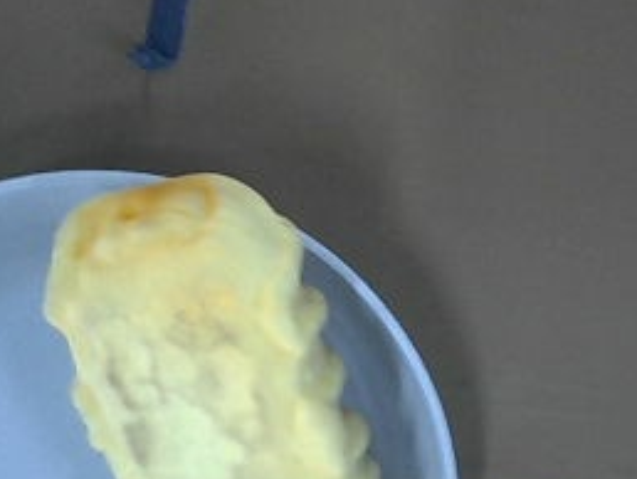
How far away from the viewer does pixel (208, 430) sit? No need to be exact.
It's about 11 in away.
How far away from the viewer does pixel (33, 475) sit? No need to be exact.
It's about 13 in away.
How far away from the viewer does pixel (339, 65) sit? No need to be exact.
It's about 13 in away.
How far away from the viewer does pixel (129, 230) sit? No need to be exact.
It's about 11 in away.
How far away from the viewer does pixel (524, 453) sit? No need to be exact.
It's about 14 in away.
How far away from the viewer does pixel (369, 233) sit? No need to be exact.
It's about 13 in away.
